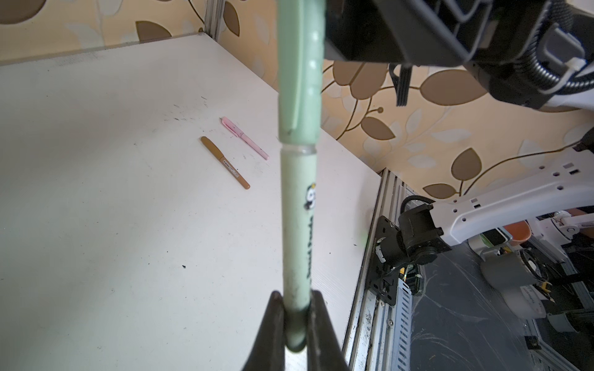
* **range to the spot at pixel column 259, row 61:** 70 centimeters
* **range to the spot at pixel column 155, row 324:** 26 centimeters
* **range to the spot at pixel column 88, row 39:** 44 centimeters
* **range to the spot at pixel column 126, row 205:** 31 centimeters
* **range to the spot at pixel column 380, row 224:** 53 centimeters
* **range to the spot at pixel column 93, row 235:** 27 centimeters
